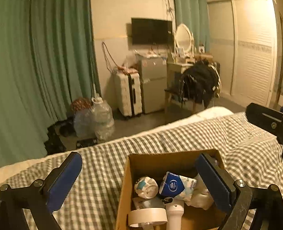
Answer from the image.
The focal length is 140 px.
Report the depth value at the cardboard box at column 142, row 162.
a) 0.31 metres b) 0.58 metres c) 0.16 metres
a
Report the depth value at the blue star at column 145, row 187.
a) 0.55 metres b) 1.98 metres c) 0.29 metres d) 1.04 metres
c
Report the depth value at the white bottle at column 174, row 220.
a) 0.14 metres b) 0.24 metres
b
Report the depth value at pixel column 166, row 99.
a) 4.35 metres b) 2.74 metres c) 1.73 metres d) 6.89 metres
c
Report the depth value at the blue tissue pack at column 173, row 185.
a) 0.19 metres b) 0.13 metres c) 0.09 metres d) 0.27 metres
d
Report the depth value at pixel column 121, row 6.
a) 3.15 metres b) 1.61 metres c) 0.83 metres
b
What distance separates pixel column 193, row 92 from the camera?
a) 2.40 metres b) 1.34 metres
b
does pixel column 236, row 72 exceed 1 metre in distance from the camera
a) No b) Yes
b
